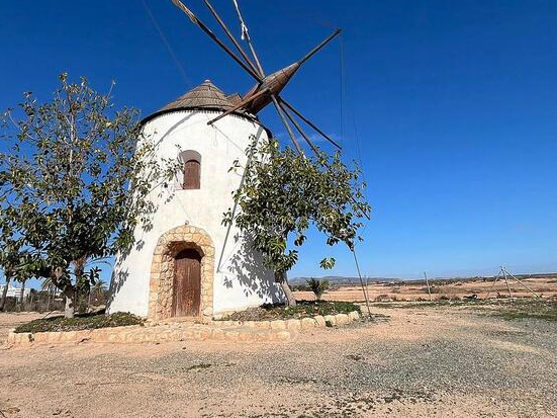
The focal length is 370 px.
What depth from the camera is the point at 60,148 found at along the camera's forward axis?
39.7 feet

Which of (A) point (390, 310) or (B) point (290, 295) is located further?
(A) point (390, 310)

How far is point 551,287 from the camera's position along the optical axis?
140ft

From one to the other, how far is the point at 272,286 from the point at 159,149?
6.67 meters

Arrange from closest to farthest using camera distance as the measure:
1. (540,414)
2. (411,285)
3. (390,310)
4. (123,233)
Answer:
(540,414)
(123,233)
(390,310)
(411,285)

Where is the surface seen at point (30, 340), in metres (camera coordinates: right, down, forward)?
(-6.81, 3.56, 10.35)

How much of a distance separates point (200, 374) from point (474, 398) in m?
4.53

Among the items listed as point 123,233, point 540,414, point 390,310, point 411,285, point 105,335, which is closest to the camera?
point 540,414

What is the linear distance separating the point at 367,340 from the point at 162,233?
7.49 meters

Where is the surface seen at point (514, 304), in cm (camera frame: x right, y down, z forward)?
(1163, 462, 1892)

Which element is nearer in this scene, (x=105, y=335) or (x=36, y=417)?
(x=36, y=417)

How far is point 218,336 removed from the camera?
10.3m

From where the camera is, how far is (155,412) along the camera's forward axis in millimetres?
5270

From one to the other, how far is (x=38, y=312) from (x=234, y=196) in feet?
72.3

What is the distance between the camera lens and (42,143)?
469 inches

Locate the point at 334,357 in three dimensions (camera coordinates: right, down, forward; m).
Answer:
(1.16, 3.10, 8.10)

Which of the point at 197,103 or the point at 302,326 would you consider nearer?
the point at 302,326

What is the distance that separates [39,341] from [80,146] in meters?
6.04

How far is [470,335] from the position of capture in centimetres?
1012

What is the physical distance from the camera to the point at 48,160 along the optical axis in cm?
1197

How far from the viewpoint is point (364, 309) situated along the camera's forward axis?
17.8 metres

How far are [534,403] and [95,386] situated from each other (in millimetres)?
6746

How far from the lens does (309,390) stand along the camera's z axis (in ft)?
20.0
